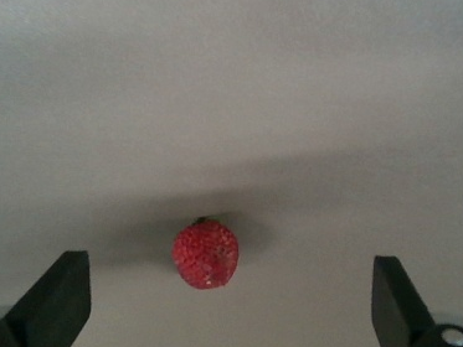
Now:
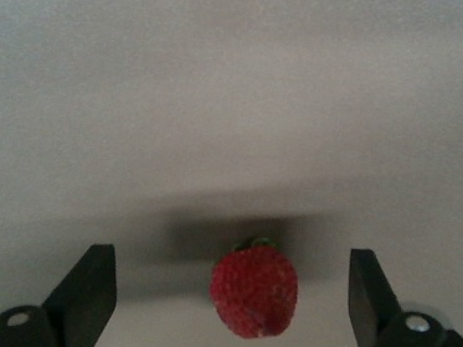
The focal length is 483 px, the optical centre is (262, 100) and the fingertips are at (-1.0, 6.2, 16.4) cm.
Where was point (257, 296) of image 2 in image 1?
[205, 255]
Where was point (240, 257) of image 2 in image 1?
[194, 228]
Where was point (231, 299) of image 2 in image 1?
[187, 257]
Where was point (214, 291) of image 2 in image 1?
[174, 253]
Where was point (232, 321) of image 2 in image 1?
[188, 274]
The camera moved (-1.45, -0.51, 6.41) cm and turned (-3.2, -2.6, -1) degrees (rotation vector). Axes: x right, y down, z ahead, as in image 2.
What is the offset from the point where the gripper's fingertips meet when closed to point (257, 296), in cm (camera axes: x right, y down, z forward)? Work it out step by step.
Match in image 1: (205, 255)
Lens distortion: small
Without the rotation = (205, 255) rotated by (3.2, 2.6, 1) degrees = (225, 224)
Disparity in y = 224 - 296 = -72 px
Pixels from centre = 224 - 100 = 124 px
Depth = (focal length * move down - pixels from centre * move ahead) / disparity = (483 * (-0.51) - 124 * 6.41) / (-72) = (-246.33 - 794.84) / (-72) = -1041.17 / (-72) = 14.5 cm
Right of the camera = (x - centre x) * depth / focal length = (257 - 262) * 14.5 / 483 = -0.2 cm
Down from the camera = (y - centre y) * depth / focal length = (296 - 100) * 14.5 / 483 = 5.9 cm
Offset = (right, down, depth) - fingertips = (-0.2, 5.9, 14.5) - (-1.0, 6.2, 16.4) = (0.8, -0.3, -1.9) cm
Is that point where the fingertips would close? yes
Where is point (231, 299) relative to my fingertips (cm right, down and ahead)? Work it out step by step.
Match in image 1: (187, 257)
Lens distortion: small
Without the rotation = (187, 257) rotated by (3.2, 2.6, 1) degrees = (208, 226)
Disparity in y = 226 - 299 = -73 px
Pixels from centre = 226 - 100 = 126 px
Depth = (focal length * move down - pixels from centre * move ahead) / disparity = (483 * (-0.51) - 126 * 6.41) / (-73) = (-246.33 - 807.66) / (-73) = -1053.99 / (-73) = 14.4 cm
Right of the camera = (x - centre x) * depth / focal length = (231 - 262) * 14.4 / 483 = -0.9 cm
Down from the camera = (y - centre y) * depth / focal length = (299 - 100) * 14.4 / 483 = 5.9 cm
Offset = (right, down, depth) - fingertips = (-0.9, 5.9, 14.4) - (-1.0, 6.2, 16.4) = (0.1, -0.3, -2.0) cm
Is that point where the fingertips would close? yes
